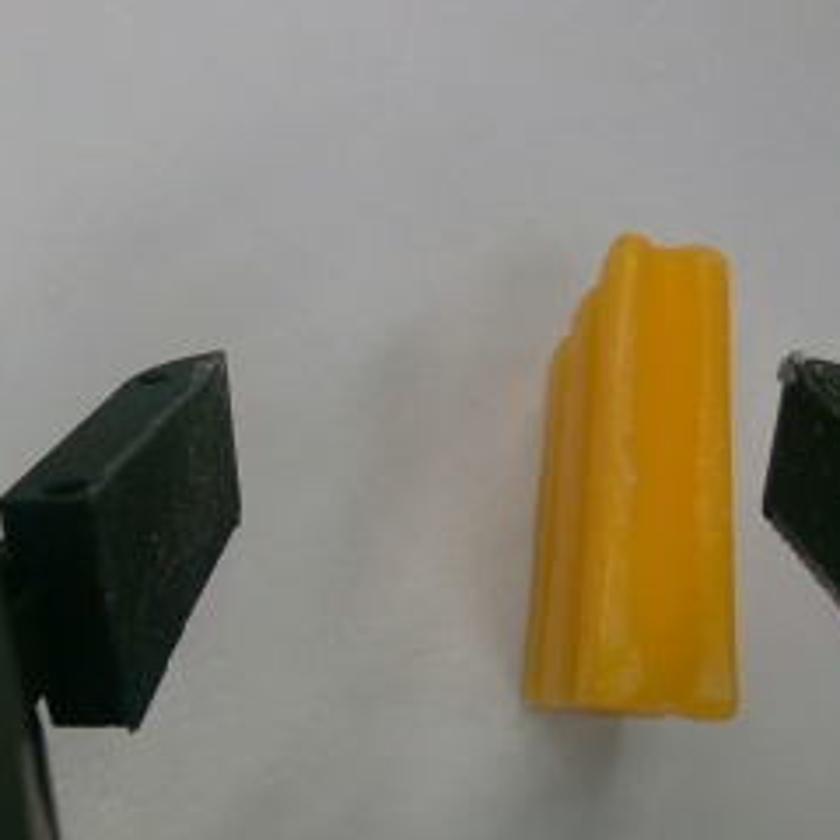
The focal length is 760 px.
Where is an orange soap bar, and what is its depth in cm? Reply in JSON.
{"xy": [631, 565], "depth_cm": 15.0}
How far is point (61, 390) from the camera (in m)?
0.222
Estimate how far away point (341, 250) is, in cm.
25.0
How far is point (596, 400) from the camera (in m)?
0.170
